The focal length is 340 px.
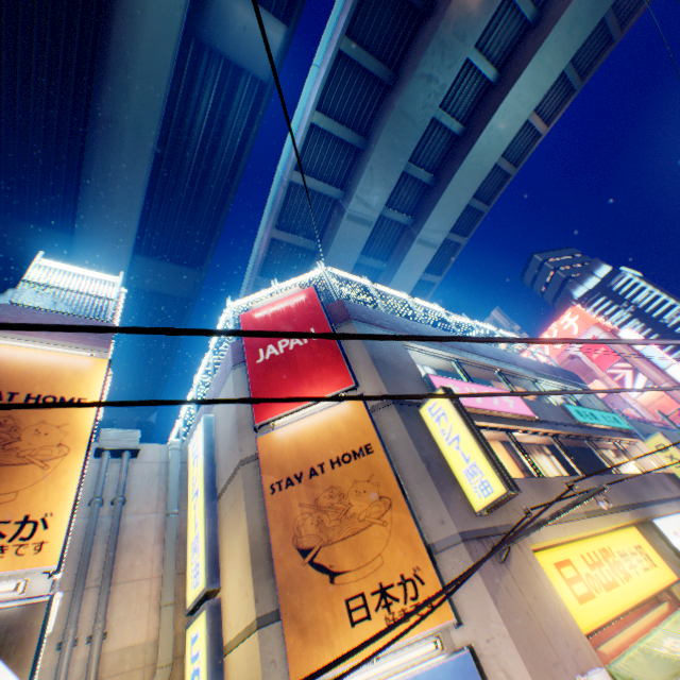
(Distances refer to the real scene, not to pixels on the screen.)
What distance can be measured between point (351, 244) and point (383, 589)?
1876cm

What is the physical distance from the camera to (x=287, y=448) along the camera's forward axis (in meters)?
7.56

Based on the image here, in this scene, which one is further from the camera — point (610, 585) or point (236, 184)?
point (236, 184)

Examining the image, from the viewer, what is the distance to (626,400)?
142 ft

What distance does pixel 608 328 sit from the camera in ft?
165

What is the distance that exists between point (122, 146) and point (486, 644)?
69.2 ft

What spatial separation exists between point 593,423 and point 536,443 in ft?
14.8

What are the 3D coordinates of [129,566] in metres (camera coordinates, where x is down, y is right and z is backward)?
(5.53, -5.14, -8.28)

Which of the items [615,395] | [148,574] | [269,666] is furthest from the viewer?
[615,395]

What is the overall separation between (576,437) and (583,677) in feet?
30.8

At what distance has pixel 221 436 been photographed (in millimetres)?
9461

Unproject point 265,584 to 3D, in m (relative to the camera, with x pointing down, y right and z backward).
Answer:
(4.41, -1.35, -6.12)

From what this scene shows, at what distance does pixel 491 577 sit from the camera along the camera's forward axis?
5.59 metres

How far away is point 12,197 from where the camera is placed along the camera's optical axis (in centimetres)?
1709

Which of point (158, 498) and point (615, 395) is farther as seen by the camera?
point (615, 395)

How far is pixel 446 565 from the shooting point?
5680 mm

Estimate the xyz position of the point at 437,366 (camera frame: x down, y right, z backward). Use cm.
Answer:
(94, 352, -1231)

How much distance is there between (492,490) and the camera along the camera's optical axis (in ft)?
20.8

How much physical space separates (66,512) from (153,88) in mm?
16913

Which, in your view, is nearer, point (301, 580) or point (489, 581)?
point (489, 581)

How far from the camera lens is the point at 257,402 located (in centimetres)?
227

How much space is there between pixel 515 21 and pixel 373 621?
83.1 feet

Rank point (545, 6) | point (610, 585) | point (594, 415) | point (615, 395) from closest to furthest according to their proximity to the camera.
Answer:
point (610, 585) → point (594, 415) → point (545, 6) → point (615, 395)
